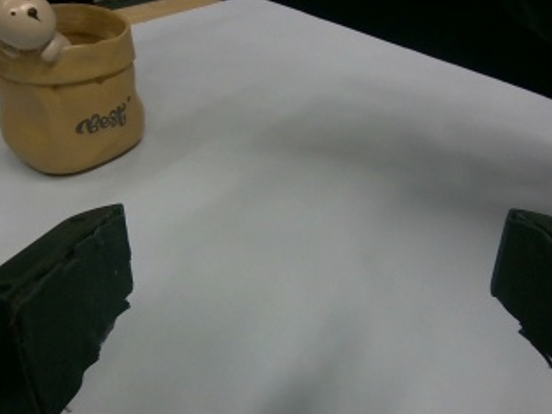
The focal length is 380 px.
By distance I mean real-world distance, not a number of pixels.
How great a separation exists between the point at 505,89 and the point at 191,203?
1.305 ft

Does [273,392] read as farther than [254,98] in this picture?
No

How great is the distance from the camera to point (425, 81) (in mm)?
422

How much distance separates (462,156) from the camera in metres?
0.319

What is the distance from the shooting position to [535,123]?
38.4 cm

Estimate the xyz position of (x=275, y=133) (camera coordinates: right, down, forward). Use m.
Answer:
(-0.001, -0.059, 0.305)

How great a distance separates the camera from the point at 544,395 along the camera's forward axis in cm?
17.6

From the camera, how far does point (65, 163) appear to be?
0.744 feet

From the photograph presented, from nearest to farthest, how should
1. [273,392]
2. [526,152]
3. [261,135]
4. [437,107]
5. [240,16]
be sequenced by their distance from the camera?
1. [273,392]
2. [261,135]
3. [526,152]
4. [437,107]
5. [240,16]

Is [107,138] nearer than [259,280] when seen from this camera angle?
No

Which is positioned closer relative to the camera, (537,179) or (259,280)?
(259,280)

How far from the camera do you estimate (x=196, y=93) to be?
333 mm

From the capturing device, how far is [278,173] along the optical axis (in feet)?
0.876

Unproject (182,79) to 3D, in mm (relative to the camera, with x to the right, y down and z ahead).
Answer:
(-86, -118, 349)

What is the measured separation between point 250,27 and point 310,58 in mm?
99

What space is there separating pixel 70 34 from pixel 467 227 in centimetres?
29.2

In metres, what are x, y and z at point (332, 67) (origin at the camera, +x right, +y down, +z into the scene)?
(0.062, -0.153, 0.414)

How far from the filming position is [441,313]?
0.201 m

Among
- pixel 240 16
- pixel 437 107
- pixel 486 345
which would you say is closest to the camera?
pixel 486 345

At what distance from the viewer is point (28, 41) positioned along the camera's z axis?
0.581 feet

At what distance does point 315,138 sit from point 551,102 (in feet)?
1.029

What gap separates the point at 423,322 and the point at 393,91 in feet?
0.876

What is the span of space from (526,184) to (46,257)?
0.338m
